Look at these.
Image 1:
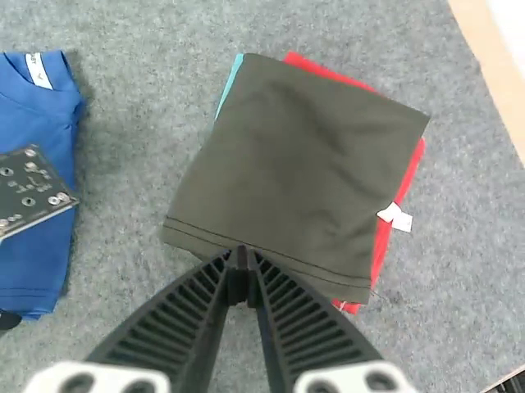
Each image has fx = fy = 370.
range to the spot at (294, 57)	31 centimetres.
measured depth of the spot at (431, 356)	33 centimetres.
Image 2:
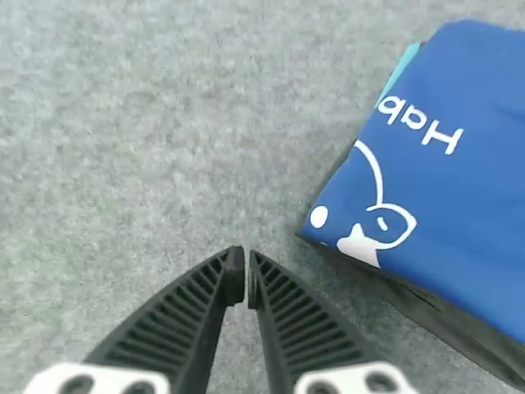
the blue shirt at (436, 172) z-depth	20 centimetres.
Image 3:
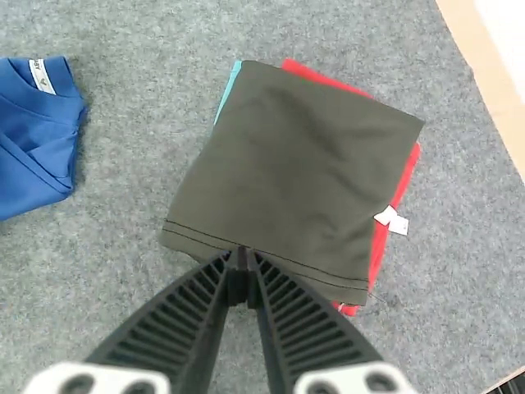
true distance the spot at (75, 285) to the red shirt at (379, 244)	24 centimetres.
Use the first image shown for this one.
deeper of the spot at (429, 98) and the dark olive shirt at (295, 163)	The spot at (429, 98).
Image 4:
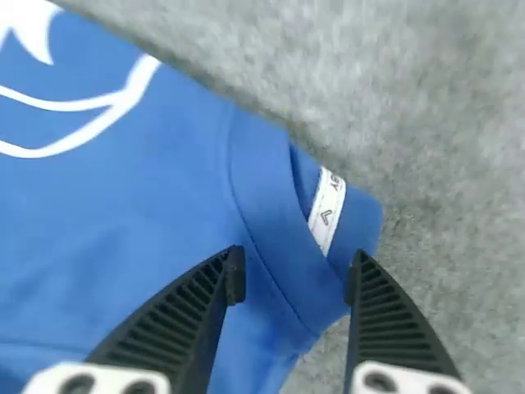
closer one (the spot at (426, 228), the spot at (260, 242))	The spot at (260, 242).
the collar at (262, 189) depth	13 centimetres.
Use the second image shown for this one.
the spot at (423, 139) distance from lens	21 centimetres.
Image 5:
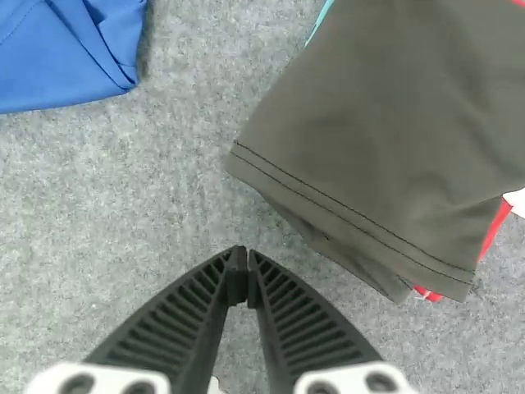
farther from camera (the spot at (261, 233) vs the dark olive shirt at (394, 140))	The spot at (261, 233).
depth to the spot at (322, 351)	9 centimetres.
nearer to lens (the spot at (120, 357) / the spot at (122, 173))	The spot at (120, 357).
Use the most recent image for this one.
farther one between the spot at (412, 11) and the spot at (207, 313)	The spot at (412, 11).
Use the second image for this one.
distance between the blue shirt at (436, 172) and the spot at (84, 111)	24 centimetres.
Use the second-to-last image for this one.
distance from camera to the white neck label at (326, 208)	14 centimetres.
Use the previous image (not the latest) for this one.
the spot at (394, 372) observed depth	7 centimetres.
